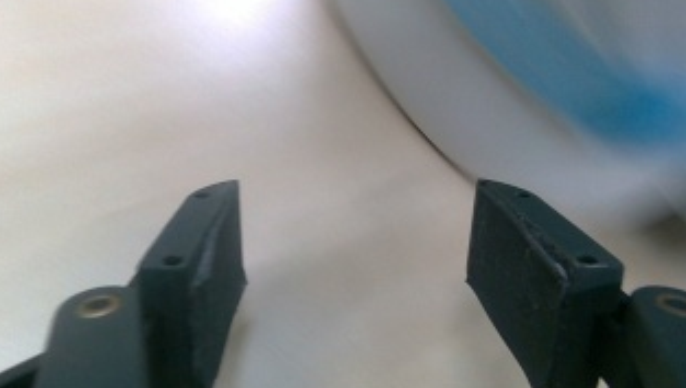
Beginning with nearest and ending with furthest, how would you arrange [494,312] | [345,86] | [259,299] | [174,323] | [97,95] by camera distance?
[174,323] → [494,312] → [259,299] → [97,95] → [345,86]

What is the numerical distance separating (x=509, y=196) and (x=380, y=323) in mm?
53

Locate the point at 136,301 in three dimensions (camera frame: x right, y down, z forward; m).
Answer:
(-0.029, 0.015, 0.066)

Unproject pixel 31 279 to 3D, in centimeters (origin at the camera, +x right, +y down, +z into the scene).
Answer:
(-7.8, 2.2, 11.4)

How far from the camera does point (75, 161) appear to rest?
0.439 ft

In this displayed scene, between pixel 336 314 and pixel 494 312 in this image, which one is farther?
pixel 336 314

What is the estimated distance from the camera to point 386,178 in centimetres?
15.7

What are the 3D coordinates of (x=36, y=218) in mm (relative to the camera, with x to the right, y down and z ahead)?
(-82, 7, 122)

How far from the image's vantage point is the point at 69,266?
11.8cm

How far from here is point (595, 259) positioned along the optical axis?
7.5 cm

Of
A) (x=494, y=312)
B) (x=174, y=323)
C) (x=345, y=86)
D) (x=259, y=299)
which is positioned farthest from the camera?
(x=345, y=86)

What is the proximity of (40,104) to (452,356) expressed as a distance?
0.14 meters

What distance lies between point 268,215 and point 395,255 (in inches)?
1.55

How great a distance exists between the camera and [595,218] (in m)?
0.16

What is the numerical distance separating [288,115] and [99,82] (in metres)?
0.06

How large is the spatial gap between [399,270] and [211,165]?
6.5 cm

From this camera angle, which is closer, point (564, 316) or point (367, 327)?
point (564, 316)

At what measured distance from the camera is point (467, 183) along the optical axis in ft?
0.54

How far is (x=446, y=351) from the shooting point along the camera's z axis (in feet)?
0.43

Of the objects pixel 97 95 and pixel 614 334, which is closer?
pixel 614 334

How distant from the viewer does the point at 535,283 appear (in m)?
0.08

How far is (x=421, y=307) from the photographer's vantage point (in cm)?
13.6
